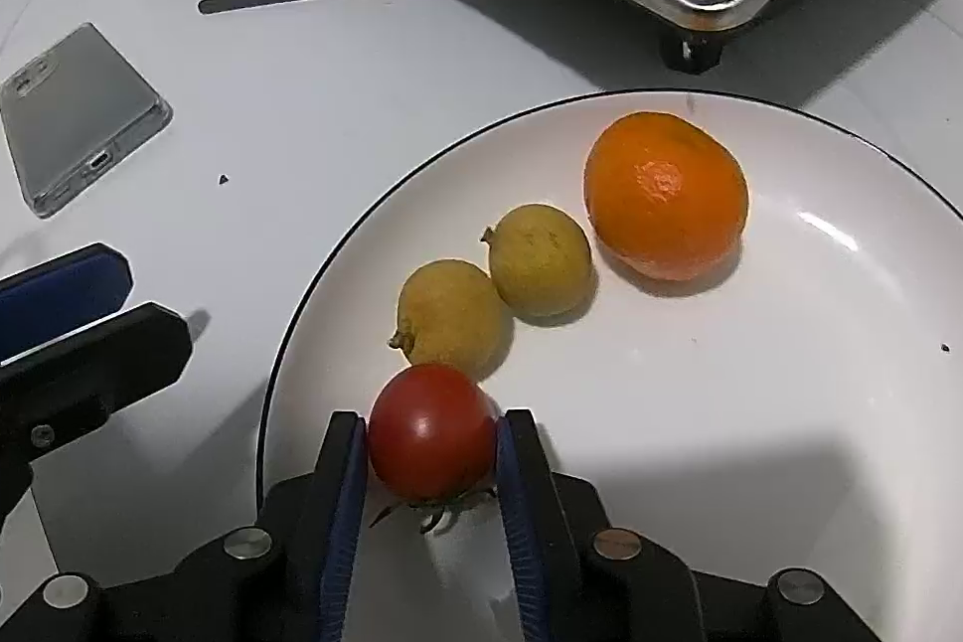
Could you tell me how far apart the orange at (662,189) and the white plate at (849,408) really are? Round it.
7 cm.
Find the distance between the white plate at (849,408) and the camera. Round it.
12 cm.
